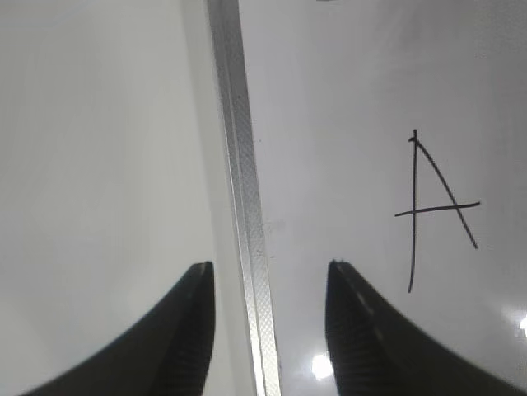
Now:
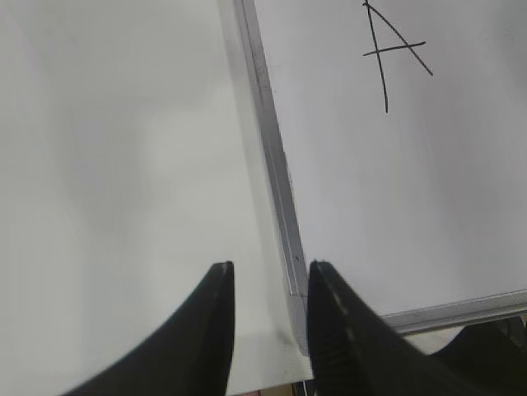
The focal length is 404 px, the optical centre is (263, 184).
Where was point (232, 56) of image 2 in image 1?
[217, 201]
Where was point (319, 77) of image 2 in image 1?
[333, 240]
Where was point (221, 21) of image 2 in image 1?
[205, 147]
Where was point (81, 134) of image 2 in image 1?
[4, 299]
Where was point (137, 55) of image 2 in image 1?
[77, 190]
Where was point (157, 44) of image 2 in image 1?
[108, 174]
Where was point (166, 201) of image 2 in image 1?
hidden
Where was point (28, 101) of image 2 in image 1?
out of view
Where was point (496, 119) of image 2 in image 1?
out of view
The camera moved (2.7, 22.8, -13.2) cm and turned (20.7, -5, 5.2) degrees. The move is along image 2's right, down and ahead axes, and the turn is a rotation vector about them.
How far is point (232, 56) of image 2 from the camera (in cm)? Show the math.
Match in image 1: (217, 201)
Lens distortion: small
Without the rotation = (217, 201) rotated by (-20.7, 5, -5.2) degrees = (259, 359)
Disparity in y = 359 − 56 = 303 px
Pixels from centre = 359 − 184 = 175 px
Depth = (focal length × move down − pixels from centre × move ahead) / disparity = (404 × 22.8 − 175 × (-13.2)) / 303 = (9211.2 − (-2310)) / 303 = 11521.2 / 303 = 38.0 cm
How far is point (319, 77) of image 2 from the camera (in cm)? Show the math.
Match in image 1: (333, 240)
Lens distortion: small
Without the rotation = (333, 240) rotated by (-20.7, 5, -5.2) degrees = (395, 397)
Disparity in y = 397 − 77 = 320 px
Pixels from centre = 397 − 184 = 213 px
Depth = (focal length × move down − pixels from centre × move ahead) / disparity = (404 × 22.8 − 213 × (-13.2)) / 320 = (9211.2 − (-2811.6)) / 320 = 12022.8 / 320 = 37.6 cm
